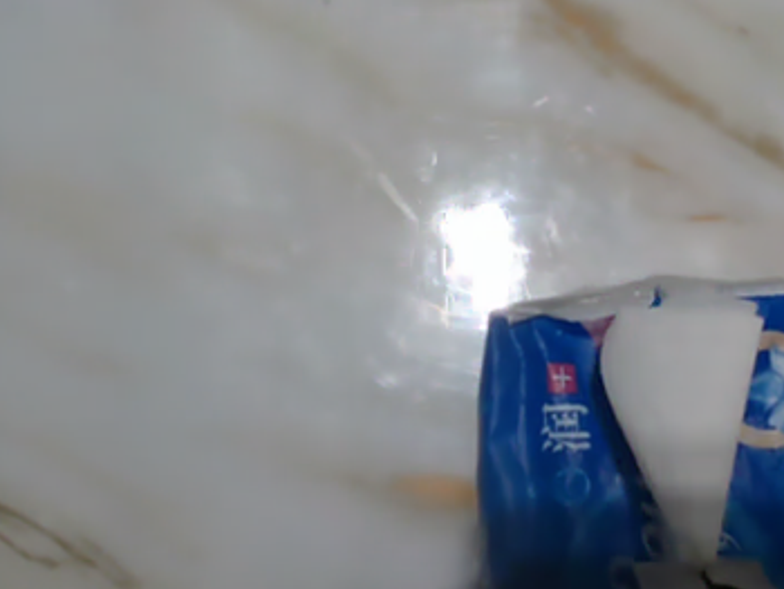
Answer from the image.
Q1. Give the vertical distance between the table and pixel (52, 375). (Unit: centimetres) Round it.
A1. About 0 centimeters

